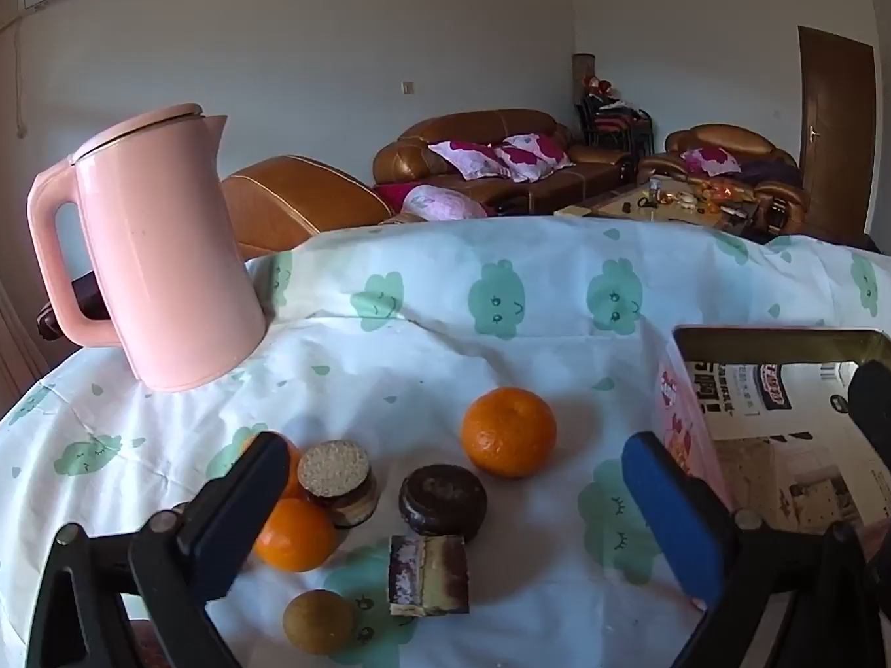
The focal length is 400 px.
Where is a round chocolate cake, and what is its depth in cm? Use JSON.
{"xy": [443, 500], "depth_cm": 15.6}
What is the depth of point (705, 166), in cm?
273.2
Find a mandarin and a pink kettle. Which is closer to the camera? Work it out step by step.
Mandarin: at (508, 430), depth ≈ 17.7 cm
Pink kettle: at (152, 246), depth ≈ 22.3 cm
Comparison: 17.7 < 22.3
Closer to the camera: mandarin
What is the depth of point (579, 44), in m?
3.649
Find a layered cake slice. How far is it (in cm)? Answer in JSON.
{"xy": [429, 576], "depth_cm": 11.9}
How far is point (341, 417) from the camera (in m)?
0.231
